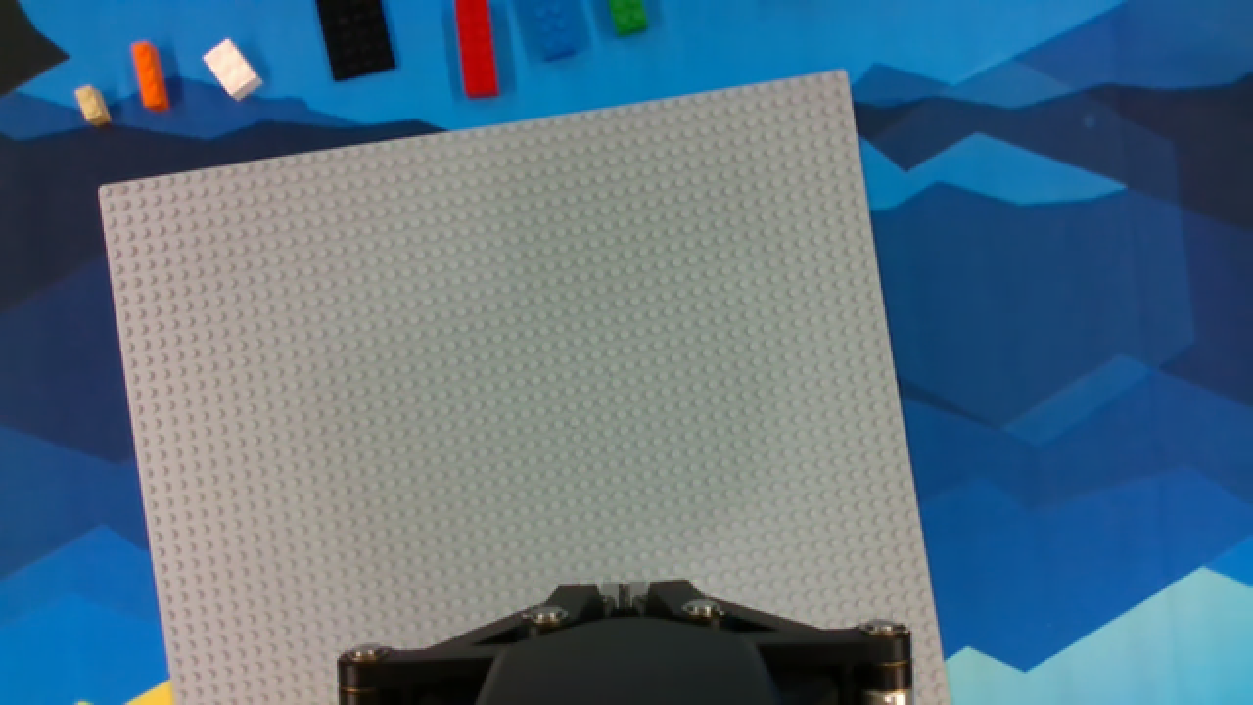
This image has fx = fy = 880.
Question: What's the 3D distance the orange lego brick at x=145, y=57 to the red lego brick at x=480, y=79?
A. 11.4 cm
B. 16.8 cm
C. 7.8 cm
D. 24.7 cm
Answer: B

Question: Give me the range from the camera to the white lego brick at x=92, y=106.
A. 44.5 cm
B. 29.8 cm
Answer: A

